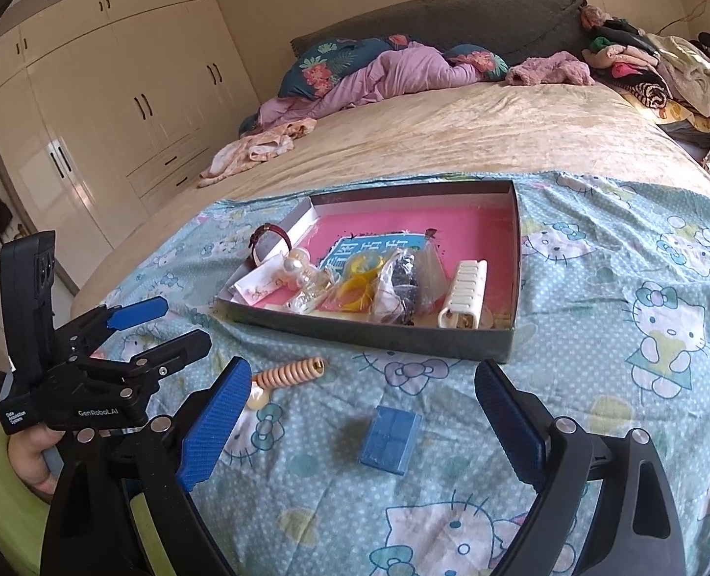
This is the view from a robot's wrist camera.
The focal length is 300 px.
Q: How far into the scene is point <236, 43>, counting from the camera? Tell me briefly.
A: 2040 mm, roughly.
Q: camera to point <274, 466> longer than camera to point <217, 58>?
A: No.
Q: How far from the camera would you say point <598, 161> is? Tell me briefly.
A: I'd estimate 357 mm.
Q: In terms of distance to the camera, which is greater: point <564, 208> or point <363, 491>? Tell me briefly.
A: point <564, 208>
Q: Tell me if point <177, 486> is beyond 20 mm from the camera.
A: Yes.
